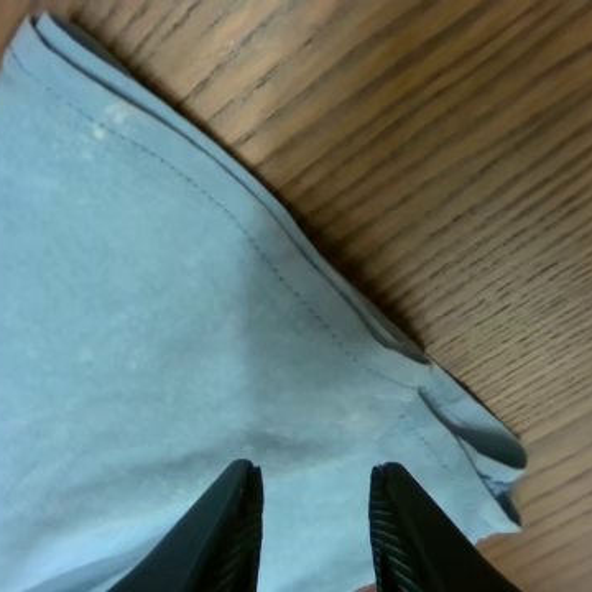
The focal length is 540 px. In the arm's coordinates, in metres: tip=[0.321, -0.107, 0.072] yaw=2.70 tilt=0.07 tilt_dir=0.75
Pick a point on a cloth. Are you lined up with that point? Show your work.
Cloth: pixel (106, 336)
Spot straight below the gripper: (322, 286)
Error right in the picture: about -0.073 m
Error up in the picture: about -0.021 m
Picture right, in the arm's axes = (cos(yaw), sin(yaw)) = (cos(2.70), sin(2.70)) = (-0.904, 0.427)
Picture up, in the arm's axes = (-sin(yaw), cos(yaw)) = (-0.427, -0.904)
Move = error right * picture right + error up * picture up = -0.073 * (-0.904, 0.427) + (-0.021) * (-0.427, -0.904) = (0.075, -0.012) m
Goal = tip + move = (0.321, -0.107) + (0.075, -0.012) = (0.396, -0.119) m
Length of the move = sqrt(0.075^2 + (-0.012)^2) = 0.076 m
Lined up (within 0.02 m)? 0.076 >= 0.02, so no
